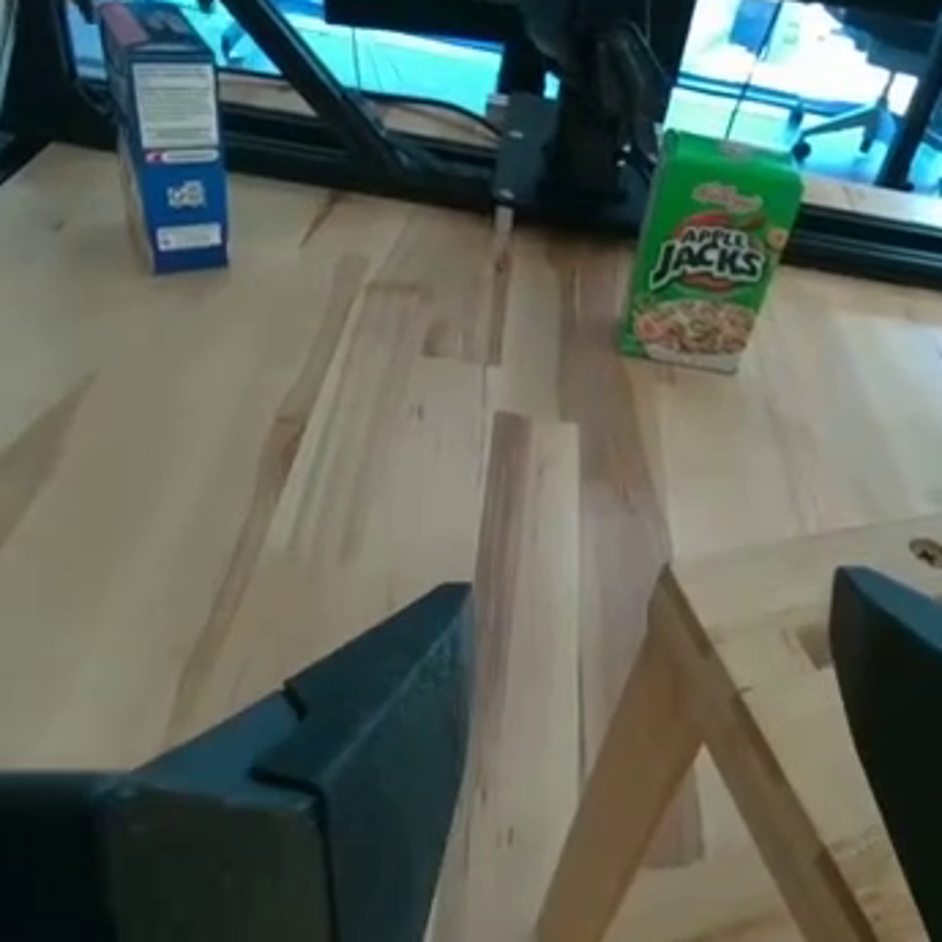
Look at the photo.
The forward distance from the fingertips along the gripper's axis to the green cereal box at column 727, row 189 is 37.8 centimeters.
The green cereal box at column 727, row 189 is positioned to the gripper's right.
